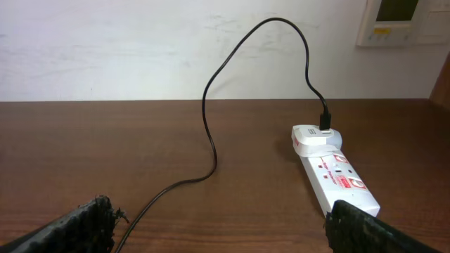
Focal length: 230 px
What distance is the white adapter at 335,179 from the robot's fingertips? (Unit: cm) 26.7 cm
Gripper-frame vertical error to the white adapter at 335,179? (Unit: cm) down by 12.4 cm
